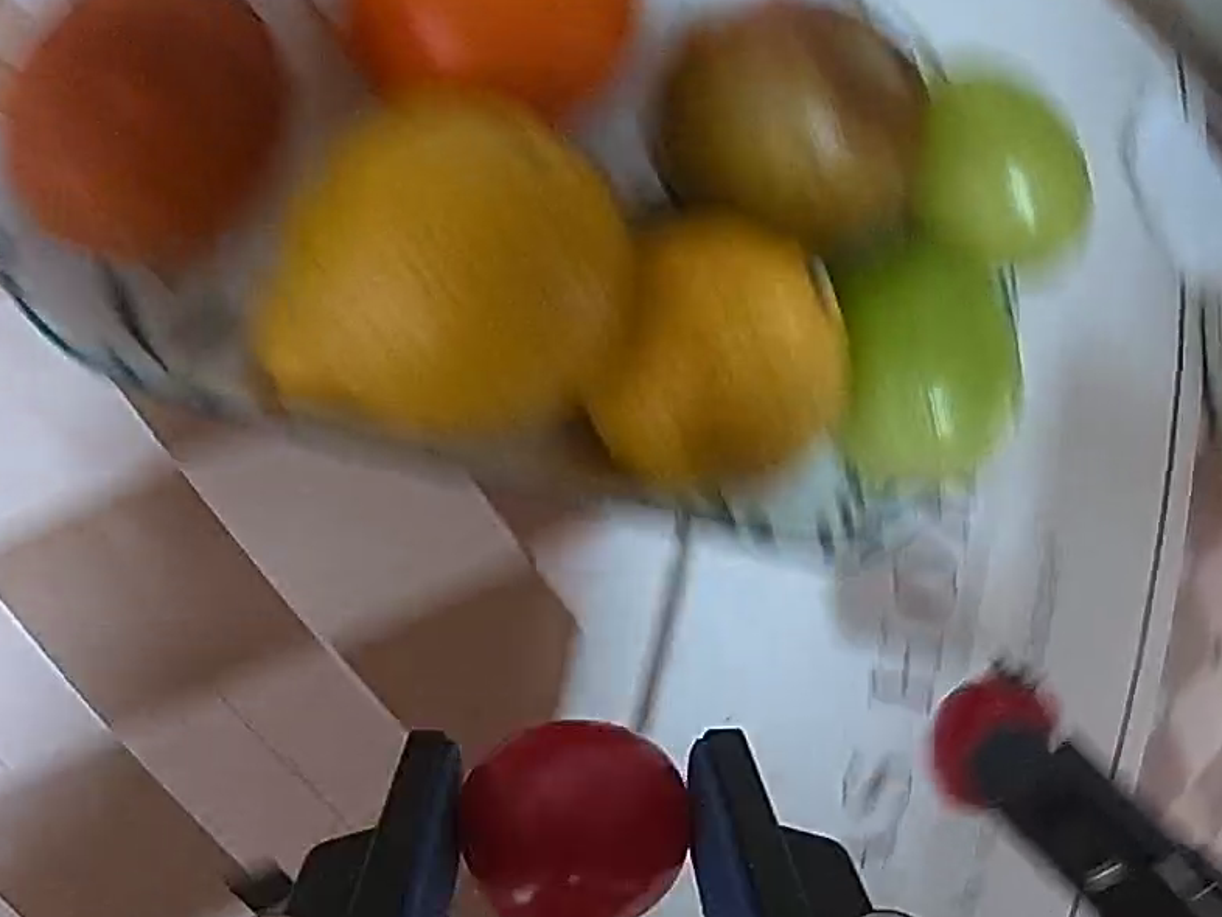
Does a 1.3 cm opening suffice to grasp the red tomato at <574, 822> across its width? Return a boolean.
false

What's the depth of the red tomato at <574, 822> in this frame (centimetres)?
I'd estimate 10.9 cm.

